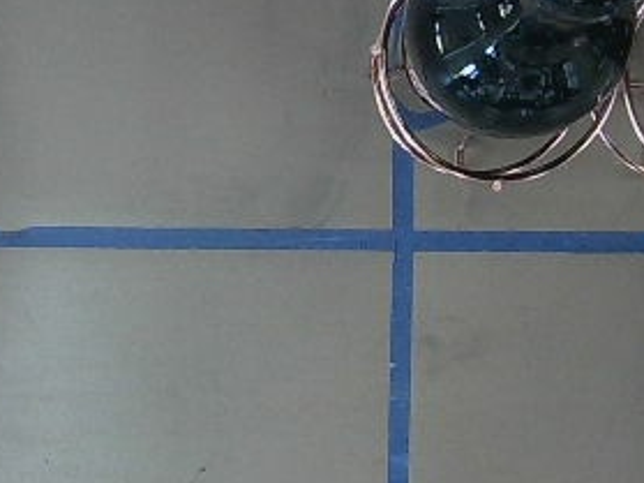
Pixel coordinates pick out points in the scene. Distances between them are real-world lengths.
Q1. distance the spot at (10, 186) and the spot at (199, 121)
Spell it out.
A1. Nine centimetres

Q2. Let me know the depth of the spot at (213, 91). Spell it out.
A2. Forty-nine centimetres

Q3. Less than 30 centimetres between the lens and the spot at (10, 186)? Reply YES or NO.
A3. NO

Q4. Range to the spot at (72, 377)? Spell it out.
A4. Fifty-one centimetres

Q5. How far back from the lens is the spot at (199, 121)? Spell it out.
A5. Forty-nine centimetres

Q6. Please tell me the depth of the spot at (412, 479) as seen from the camera. Spell it out.
A6. Fifty-one centimetres

Q7. Depth estimate for the spot at (527, 225), please. Spell it out.
A7. Forty-nine centimetres

Q8. What depth would a depth sensor at the camera report for the spot at (626, 211)? Spell it out.
A8. Forty-nine centimetres

